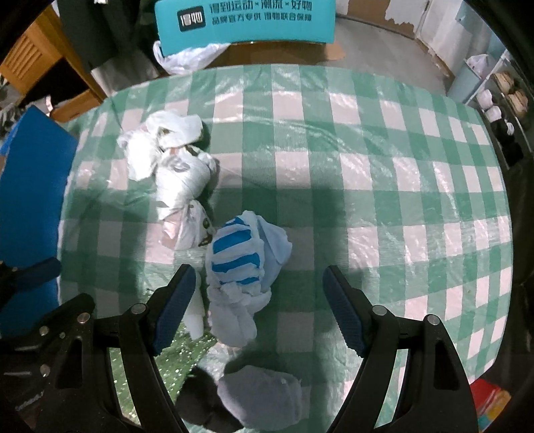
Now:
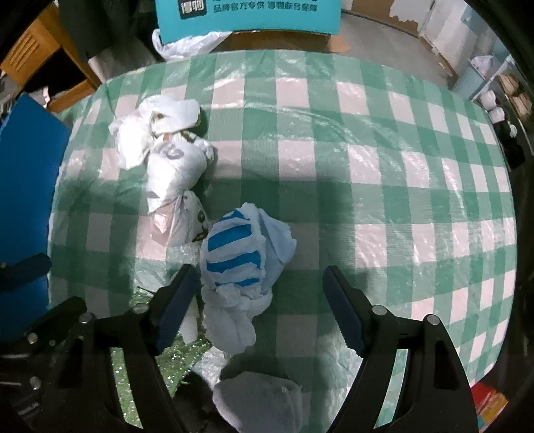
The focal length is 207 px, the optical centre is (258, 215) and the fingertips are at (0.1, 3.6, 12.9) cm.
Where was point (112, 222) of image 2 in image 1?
[122, 229]
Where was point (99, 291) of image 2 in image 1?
[110, 293]
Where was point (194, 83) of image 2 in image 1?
[195, 98]
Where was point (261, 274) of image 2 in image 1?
[260, 273]
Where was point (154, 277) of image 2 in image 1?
[162, 279]
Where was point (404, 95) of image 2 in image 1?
[395, 102]
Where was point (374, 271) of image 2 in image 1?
[367, 271]
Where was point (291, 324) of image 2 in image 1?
[290, 320]
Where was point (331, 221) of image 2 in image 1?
[325, 225]
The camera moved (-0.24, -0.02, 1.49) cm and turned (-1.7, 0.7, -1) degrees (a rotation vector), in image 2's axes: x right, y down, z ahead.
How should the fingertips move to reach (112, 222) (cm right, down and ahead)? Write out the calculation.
Match in image 1: (122, 229)
Lens distortion: too large to triangulate
Estimated depth ≈ 15.0 cm
Right of the camera ≈ -13.0 cm
Down from the camera ≈ 0.6 cm
Offset = (right, down, depth) - fingertips = (-13.0, 0.6, 15.0) - (0.1, 3.6, 12.9) = (-13.1, -3.0, 2.1) cm
Between the fingers? no
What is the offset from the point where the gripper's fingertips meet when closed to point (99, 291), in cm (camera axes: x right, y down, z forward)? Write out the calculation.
Match in image 1: (110, 293)
Lens distortion: too large to triangulate
Estimated depth ≈ 13.6 cm
Right of the camera ≈ -14.3 cm
Down from the camera ≈ 6.9 cm
Offset = (right, down, depth) - fingertips = (-14.3, 6.9, 13.6) - (0.1, 3.6, 12.9) = (-14.4, 3.3, 0.7) cm
Between the fingers? no
